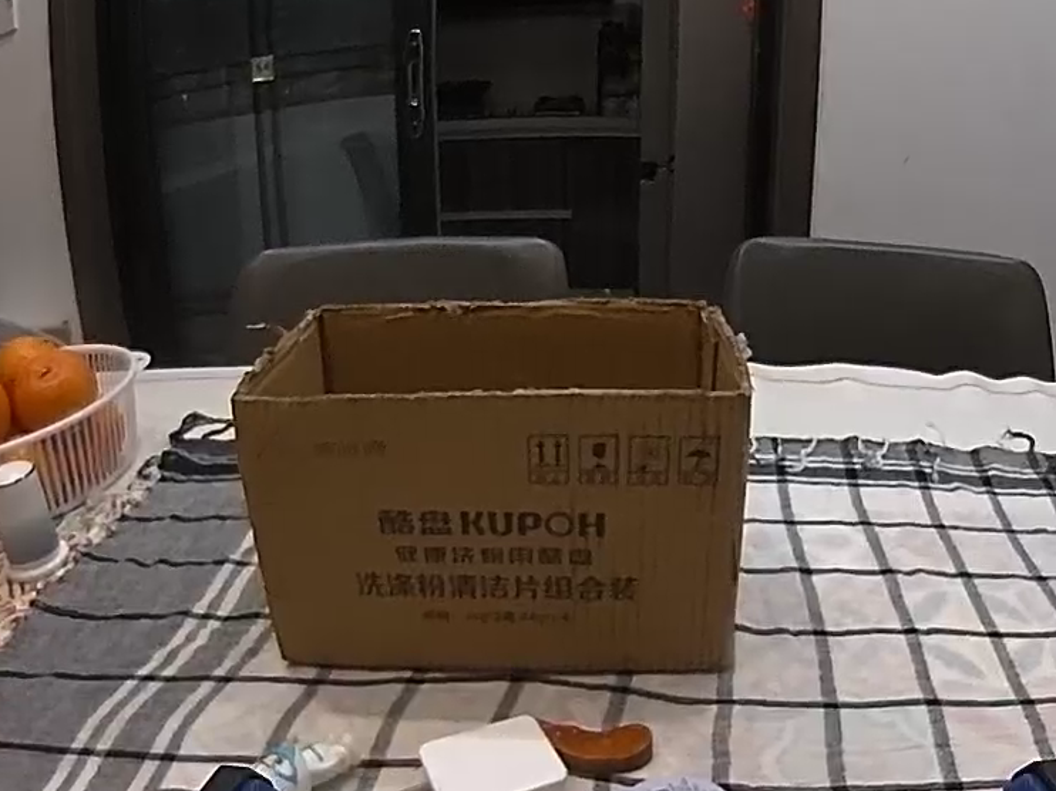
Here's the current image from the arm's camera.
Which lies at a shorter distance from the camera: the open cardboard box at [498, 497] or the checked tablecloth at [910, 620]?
The open cardboard box is closest.
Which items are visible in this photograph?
The photograph shows an open cardboard box, a basket of orange fruit, a checked tablecloth, two dark chairs, a white flat object, a brown curved object and a few other small items.
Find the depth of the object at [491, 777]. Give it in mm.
339 millimeters, roughly.
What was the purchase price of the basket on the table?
The photograph cannot show that.
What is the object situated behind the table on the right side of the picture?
A dark grey chair.
